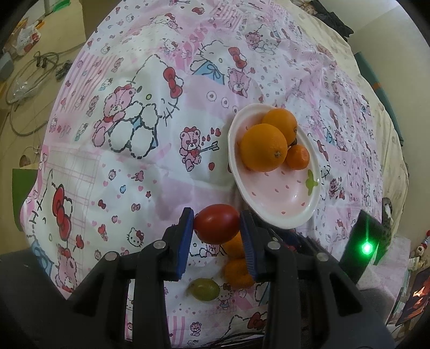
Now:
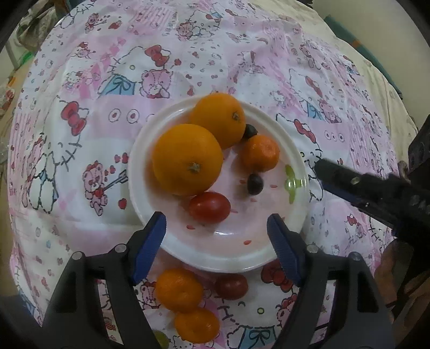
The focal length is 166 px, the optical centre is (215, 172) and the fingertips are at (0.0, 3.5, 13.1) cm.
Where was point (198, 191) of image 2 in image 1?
[267, 171]
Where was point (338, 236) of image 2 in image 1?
[330, 229]
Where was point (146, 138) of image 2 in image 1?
[236, 123]
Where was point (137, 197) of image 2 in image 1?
[232, 163]
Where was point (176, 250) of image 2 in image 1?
[252, 204]
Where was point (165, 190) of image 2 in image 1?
[247, 164]
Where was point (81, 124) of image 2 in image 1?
[177, 90]
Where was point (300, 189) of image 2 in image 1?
[315, 187]
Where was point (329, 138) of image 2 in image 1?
[336, 160]
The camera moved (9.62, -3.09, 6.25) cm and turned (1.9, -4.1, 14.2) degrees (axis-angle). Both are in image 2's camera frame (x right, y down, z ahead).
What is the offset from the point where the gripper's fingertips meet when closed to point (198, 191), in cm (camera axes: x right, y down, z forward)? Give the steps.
Match in image 1: (267, 171)
Lens distortion: small
Corrected for the turn = (267, 171) rotated by (-1.9, 4.1, -14.2) degrees = (279, 162)
Shift in x = 279 − 198 = 81 px
Pixels from centre = 279 − 215 = 64 px
Depth = (focal length × move right − pixels from centre × move ahead) / shift = (166 × 9.62 − 64 × 6.25) / 81 = (1596.92 − 400) / 81 = 1196.92 / 81 = 14.8 cm
Right of the camera = (x − centre x) × depth / focal length = (198 − 215) × 14.8 / 166 = -1.5 cm
Down from the camera = (y − centre y) × depth / focal length = (191 − 172) × 14.8 / 166 = 1.7 cm
From the fingertips = (right, down, depth) − fingertips = (-1.5, 1.7, 14.8) − (0.0, 3.5, 13.1) = (-1.5, -1.8, 1.7) cm
Would closing now pinch that exact spot? no
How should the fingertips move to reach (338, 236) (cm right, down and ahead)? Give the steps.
Match in image 1: (330, 229)
Lens distortion: too large to triangulate
Depth ≈ 18.1 cm
Right of the camera ≈ 18.0 cm
Down from the camera ≈ 9.4 cm
From the fingertips = (right, down, depth) − fingertips = (18.0, 9.4, 18.1) − (0.0, 3.5, 13.1) = (18.0, 5.9, 5.0) cm
Would closing now pinch that exact spot? no
